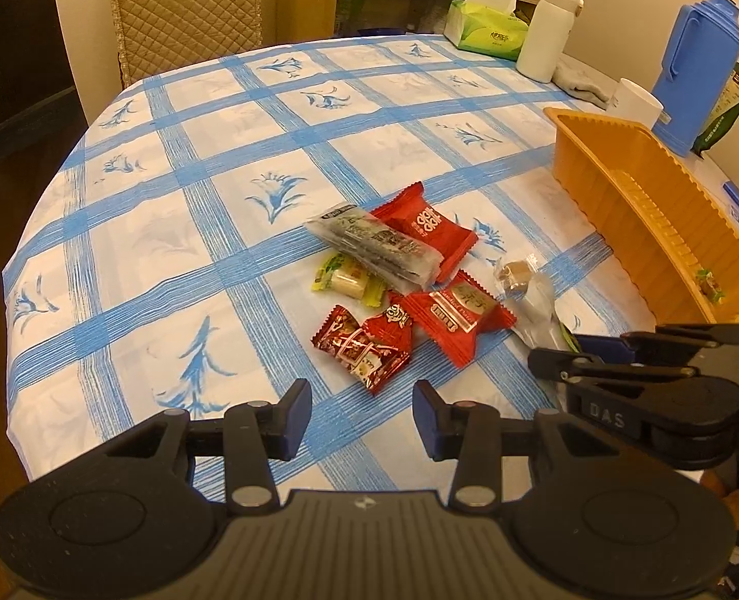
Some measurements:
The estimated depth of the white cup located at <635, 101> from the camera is 0.411 metres.
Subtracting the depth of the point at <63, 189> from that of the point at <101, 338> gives -0.067 metres.
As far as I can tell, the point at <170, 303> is 0.224 metres from the camera.
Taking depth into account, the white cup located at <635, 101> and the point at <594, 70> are 0.426 metres apart.
